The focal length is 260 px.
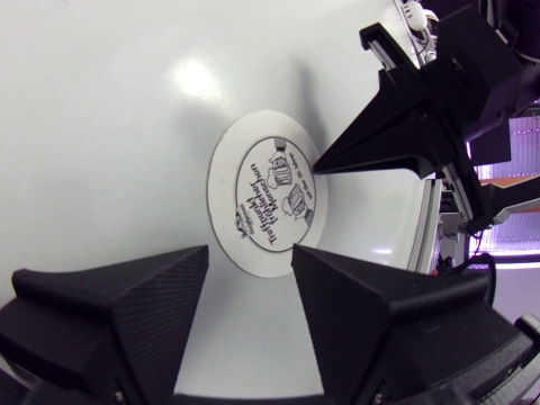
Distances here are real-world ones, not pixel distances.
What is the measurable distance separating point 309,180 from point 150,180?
11.0cm

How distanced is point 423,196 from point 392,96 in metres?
0.40

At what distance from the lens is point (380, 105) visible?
0.14 m

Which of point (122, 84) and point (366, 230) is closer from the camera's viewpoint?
point (122, 84)

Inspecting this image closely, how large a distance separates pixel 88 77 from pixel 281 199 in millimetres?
125

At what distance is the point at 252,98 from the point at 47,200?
12.0 cm

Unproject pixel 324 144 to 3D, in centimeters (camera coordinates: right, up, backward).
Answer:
(4.3, 4.4, -19.3)

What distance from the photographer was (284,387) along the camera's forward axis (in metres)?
0.16

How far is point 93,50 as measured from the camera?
0.08 m

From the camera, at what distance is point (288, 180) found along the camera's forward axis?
16.1 cm

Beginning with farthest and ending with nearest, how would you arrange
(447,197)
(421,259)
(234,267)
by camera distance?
(447,197), (421,259), (234,267)

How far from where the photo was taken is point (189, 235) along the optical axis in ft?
0.37

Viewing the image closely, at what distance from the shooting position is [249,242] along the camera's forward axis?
0.14 meters

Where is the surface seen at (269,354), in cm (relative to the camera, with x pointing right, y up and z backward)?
(0.2, -10.3, -15.1)

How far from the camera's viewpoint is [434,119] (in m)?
0.13

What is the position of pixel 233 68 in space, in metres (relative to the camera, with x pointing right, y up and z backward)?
(-0.020, 0.077, -0.131)

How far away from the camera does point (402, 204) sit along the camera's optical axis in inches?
13.39

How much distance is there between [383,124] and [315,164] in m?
0.05

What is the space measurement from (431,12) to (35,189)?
4.006 feet

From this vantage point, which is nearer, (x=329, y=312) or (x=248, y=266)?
(x=329, y=312)

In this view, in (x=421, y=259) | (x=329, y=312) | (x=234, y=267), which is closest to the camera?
(x=329, y=312)

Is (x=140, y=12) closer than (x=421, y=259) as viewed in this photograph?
Yes

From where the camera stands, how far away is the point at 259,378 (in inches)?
5.72
